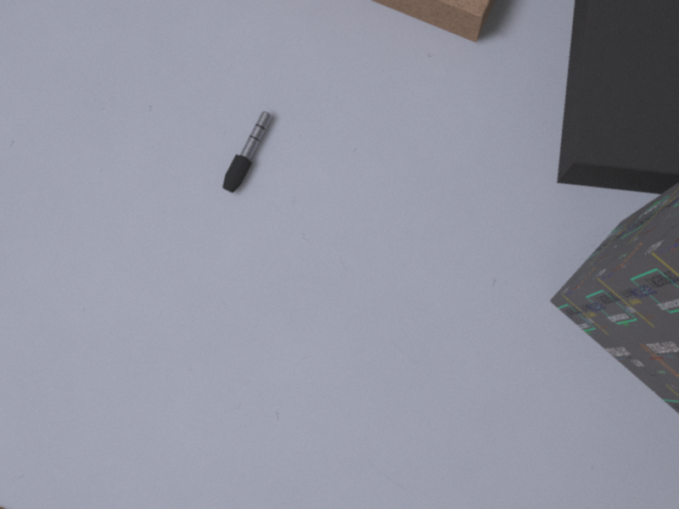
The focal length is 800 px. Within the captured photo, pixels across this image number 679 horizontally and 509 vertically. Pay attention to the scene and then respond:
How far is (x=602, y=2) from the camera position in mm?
413

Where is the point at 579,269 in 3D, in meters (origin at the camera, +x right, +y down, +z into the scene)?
(0.129, 0.008, 0.430)

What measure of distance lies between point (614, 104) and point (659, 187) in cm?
5.5

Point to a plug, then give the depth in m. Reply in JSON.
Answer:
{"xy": [244, 157], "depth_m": 0.453}

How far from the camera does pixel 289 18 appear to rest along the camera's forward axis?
47.2 centimetres

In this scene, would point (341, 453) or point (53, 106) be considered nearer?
point (341, 453)

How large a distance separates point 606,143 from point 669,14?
76mm

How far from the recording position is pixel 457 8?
16.92 inches

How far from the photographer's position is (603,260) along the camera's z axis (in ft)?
1.191

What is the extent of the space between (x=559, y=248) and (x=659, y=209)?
11.0 centimetres

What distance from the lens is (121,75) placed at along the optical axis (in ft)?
1.556

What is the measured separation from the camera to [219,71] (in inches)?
18.51

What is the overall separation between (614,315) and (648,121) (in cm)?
11.0

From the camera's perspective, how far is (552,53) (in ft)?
1.499

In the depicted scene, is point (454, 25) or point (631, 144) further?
point (454, 25)

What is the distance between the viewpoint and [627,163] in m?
0.400

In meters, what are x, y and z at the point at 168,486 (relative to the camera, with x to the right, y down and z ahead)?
(-0.094, 0.127, 0.437)
